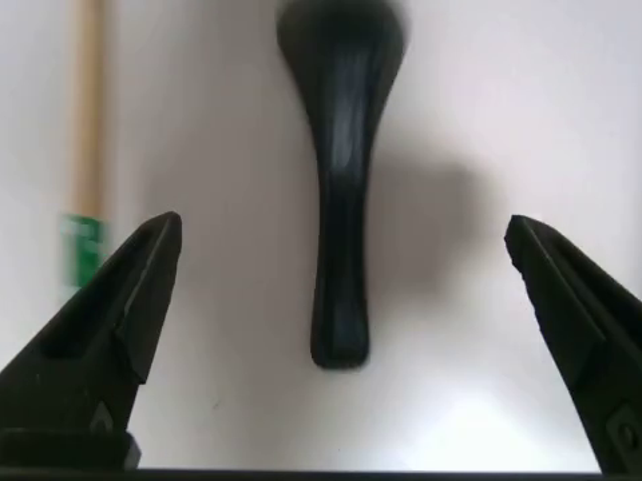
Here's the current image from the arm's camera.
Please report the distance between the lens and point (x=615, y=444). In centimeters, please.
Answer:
8.4 centimeters
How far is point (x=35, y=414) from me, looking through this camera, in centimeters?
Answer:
6.6 centimeters
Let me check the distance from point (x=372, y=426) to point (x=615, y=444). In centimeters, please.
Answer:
11.3 centimeters
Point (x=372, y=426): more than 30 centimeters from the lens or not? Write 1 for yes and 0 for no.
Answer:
0
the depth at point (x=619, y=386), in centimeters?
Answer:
8.3 centimeters
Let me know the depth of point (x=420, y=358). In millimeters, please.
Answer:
179 millimeters
